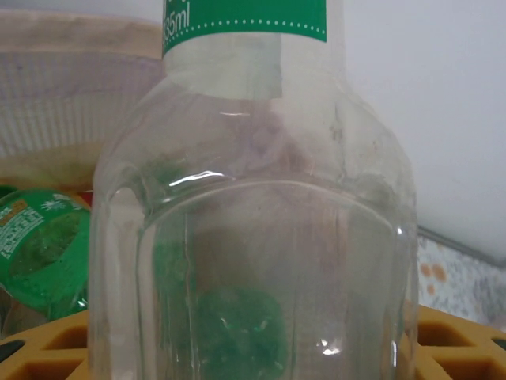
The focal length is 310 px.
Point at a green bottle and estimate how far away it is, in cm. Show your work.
Position in the image: (44, 226)
Opposite edges: (45, 189), (45, 315)
Span in pixels = 315 - 189 = 126 px
Physical span ≈ 7.6 cm
Distance from the camera = focal length × physical span / span in pixels = 310 × 7.6 / 126 = 18.7 cm
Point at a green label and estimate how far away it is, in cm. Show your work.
Position in the image: (188, 19)
Opposite edges: (164, 27), (326, 27)
Span in pixels = 326 - 164 = 162 px
Physical span ≈ 3.6 cm
Distance from the camera = focal length × physical span / span in pixels = 310 × 3.6 / 162 = 6.9 cm
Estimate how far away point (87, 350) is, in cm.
6.1
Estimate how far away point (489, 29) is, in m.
0.372
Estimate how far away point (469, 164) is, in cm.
55.5
